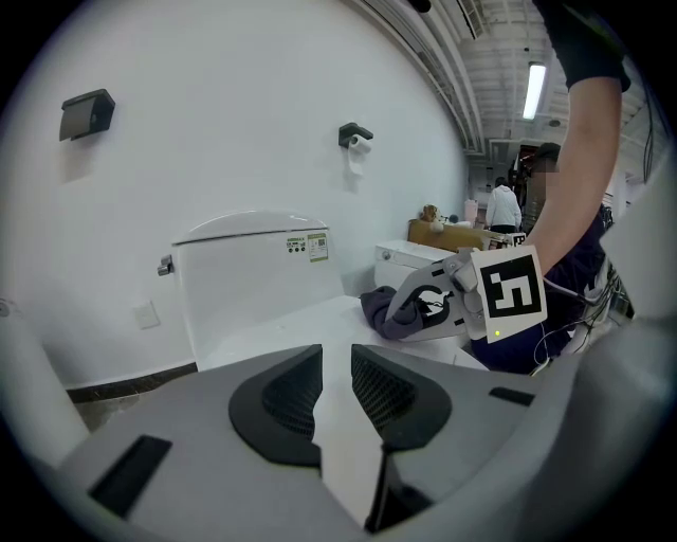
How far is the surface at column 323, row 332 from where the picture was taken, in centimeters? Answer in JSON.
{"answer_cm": 24.7}
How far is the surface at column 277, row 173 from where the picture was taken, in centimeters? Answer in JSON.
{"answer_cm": 54.6}
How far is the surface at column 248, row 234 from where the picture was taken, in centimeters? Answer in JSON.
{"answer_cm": 29.1}
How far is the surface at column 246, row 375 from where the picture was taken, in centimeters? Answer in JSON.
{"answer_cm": 6.3}
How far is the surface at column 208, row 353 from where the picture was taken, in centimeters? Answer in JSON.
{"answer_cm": 22.7}
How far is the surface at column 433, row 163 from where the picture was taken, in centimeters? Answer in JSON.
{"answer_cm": 140.6}
